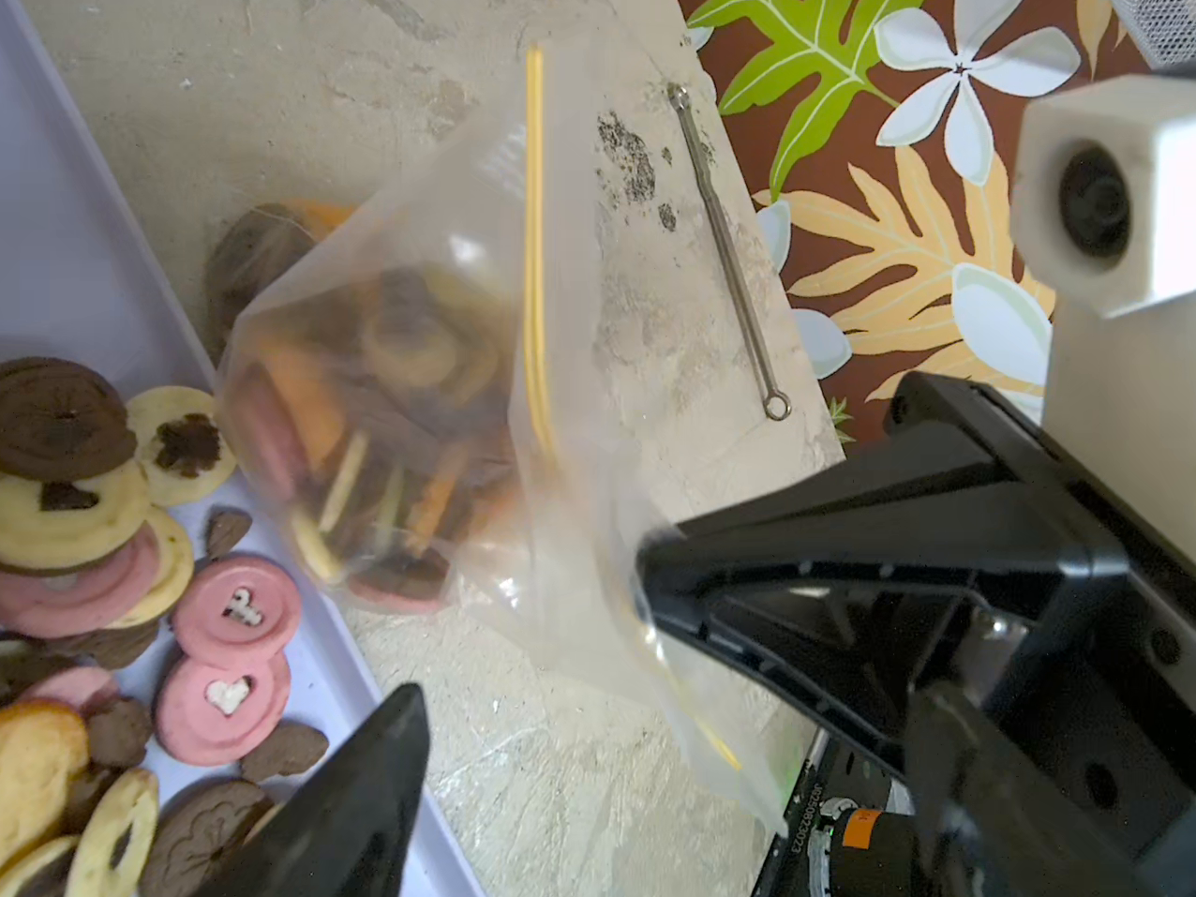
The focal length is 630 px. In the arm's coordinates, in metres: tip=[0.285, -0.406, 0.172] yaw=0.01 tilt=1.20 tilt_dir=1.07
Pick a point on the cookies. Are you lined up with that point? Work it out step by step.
Cookies: pixel (44, 492)
Where the gripper would land if it went straight down: (270, 723)
Gap right in the picture ≈ -0.066 m
Gap up in the picture ≈ 0.043 m
Picture right, in the arm's axes = (cos(yaw), sin(yaw)) = (cos(0.01), sin(0.01)) = (1.000, 0.010)
Picture up, in the arm's axes = (-sin(yaw), cos(yaw)) = (-0.010, 1.000)
Move = gap right × picture right + gap up × picture up = -0.066 × (1.000, 0.010) + 0.043 × (-0.010, 1.000) = (-0.066, 0.042) m
New position = tip + move = (0.285, -0.406) + (-0.066, 0.042) = (0.219, -0.364) m
Length of the move = √((-0.066)² + 0.042²) = 0.078 m
Lined up (within 0.02 m)? 0.078 ≥ 0.02, so no
